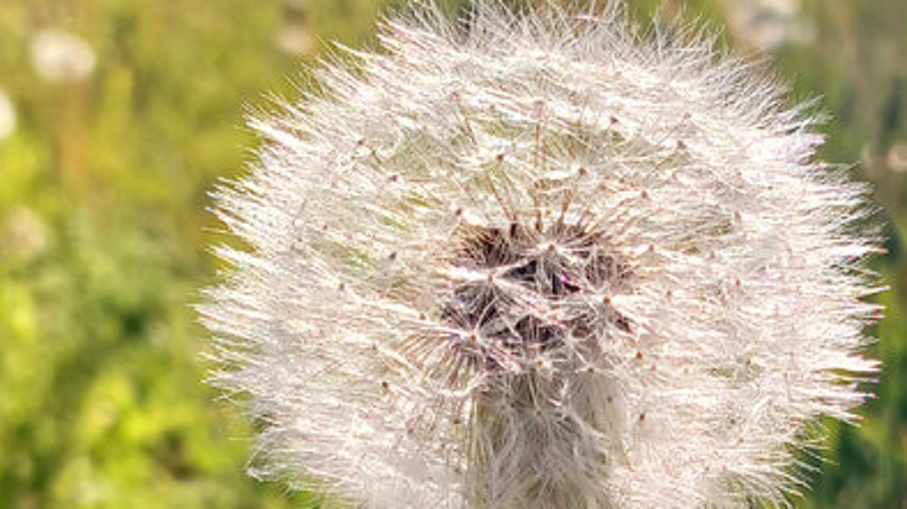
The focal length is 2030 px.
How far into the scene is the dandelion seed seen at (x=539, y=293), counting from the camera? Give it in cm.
14.3 cm.
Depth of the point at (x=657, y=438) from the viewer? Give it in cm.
14.5 cm.
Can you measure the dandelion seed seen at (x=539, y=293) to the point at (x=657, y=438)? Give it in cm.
1.3 cm.
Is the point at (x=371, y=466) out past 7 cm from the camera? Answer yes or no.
Yes.
